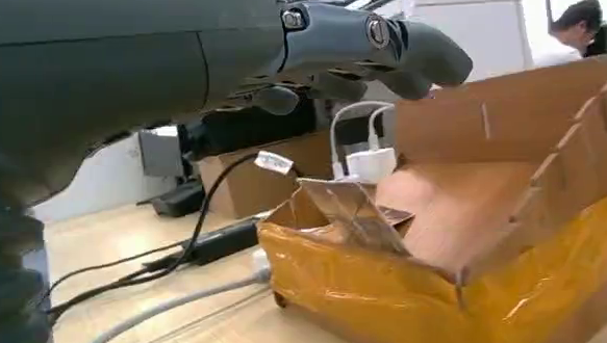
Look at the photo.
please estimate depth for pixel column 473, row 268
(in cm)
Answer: Its depth is about 16.3 cm.
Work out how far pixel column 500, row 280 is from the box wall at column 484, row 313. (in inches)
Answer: The distance is about 0.6 in.
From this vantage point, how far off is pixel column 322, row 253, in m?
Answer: About 0.253 m from the camera.
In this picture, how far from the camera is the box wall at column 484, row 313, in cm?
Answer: 16.4 cm from the camera.
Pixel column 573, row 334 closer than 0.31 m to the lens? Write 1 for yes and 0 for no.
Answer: 1
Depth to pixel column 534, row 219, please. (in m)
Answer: 0.182 m or so.
